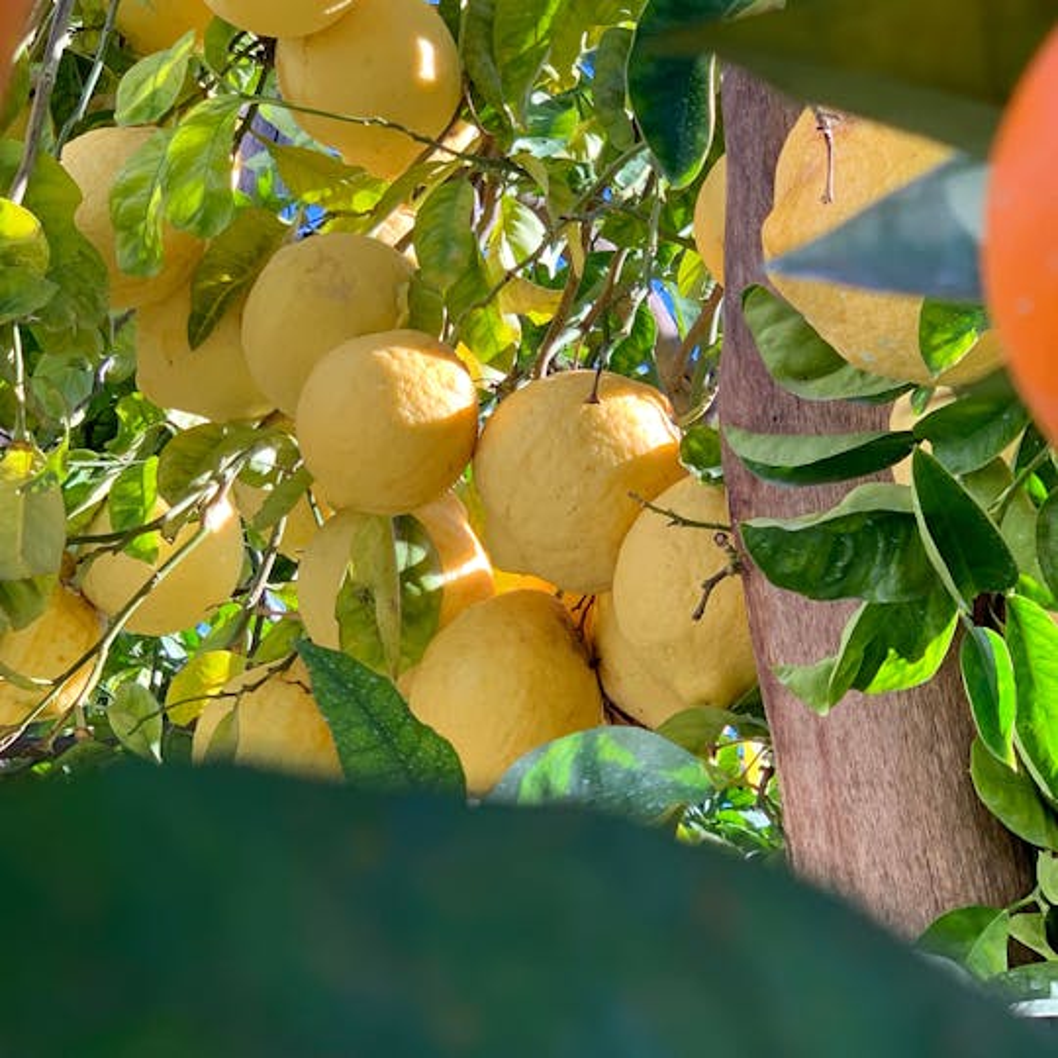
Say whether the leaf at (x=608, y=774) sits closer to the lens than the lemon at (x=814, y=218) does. Yes
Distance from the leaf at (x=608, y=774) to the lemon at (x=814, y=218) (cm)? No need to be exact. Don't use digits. Thirty-nine centimetres
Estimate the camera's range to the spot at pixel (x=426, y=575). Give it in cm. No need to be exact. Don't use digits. One hundred eighty-three centimetres
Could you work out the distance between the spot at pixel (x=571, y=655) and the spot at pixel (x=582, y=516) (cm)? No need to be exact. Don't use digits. Ten centimetres
